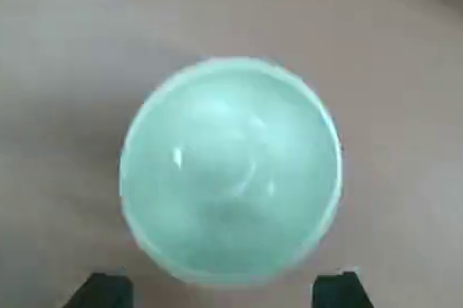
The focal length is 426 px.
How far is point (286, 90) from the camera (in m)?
0.240
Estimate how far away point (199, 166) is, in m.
0.262
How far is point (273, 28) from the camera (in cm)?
27.4
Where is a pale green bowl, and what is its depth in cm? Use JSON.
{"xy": [231, 168], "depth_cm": 26.8}
